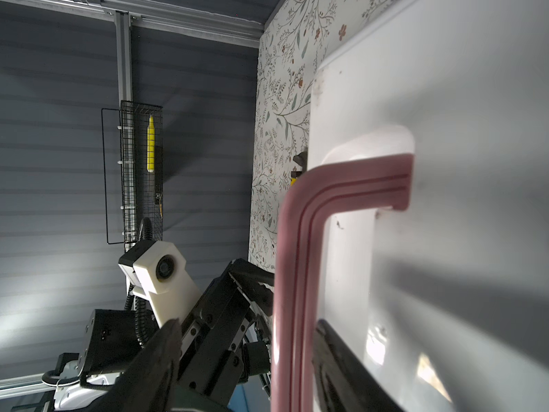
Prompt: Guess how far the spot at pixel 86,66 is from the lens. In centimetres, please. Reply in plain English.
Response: The spot at pixel 86,66 appears at a camera distance of 54.0 cm.

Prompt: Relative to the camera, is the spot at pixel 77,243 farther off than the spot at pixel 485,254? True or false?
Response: true

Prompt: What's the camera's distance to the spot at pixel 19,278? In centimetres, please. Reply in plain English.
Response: Along the camera's viewing axis, the spot at pixel 19,278 is 57.4 cm out.

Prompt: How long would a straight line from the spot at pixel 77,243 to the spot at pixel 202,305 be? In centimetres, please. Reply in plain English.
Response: The Euclidean distance from the spot at pixel 77,243 to the spot at pixel 202,305 measures 64.5 cm.

